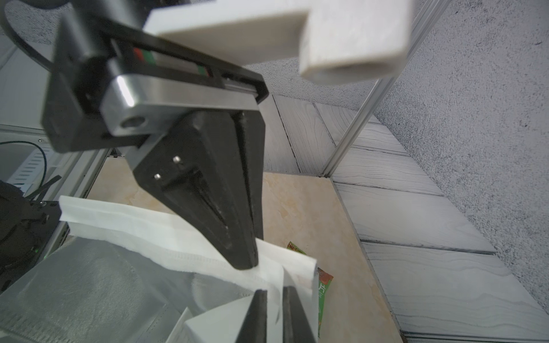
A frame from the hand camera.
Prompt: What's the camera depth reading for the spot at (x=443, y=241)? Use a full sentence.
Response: From the viewpoint of this photo, the spot at (x=443, y=241) is 40.8 centimetres away.

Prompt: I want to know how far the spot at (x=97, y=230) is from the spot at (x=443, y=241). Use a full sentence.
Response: The straight-line distance between the spot at (x=97, y=230) and the spot at (x=443, y=241) is 57.1 centimetres.

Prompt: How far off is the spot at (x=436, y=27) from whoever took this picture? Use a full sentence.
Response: In camera coordinates, the spot at (x=436, y=27) has a depth of 45.3 centimetres.

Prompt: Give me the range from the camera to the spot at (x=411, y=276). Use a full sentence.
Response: The z-distance from the camera to the spot at (x=411, y=276) is 44.9 centimetres.

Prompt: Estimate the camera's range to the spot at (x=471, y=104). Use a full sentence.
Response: The distance between the lens and the spot at (x=471, y=104) is 39.8 centimetres.

